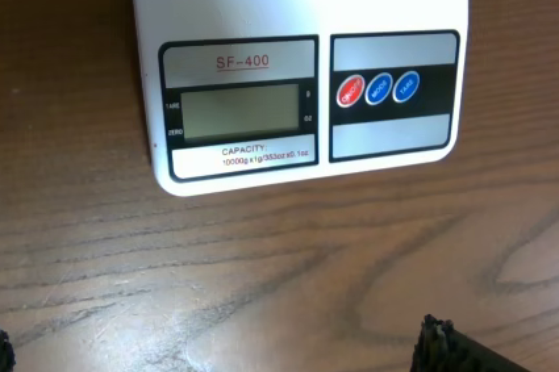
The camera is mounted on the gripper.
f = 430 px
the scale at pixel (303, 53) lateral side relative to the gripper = Right
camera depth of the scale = 17.8 cm
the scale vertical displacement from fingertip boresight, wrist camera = 4.9 cm up
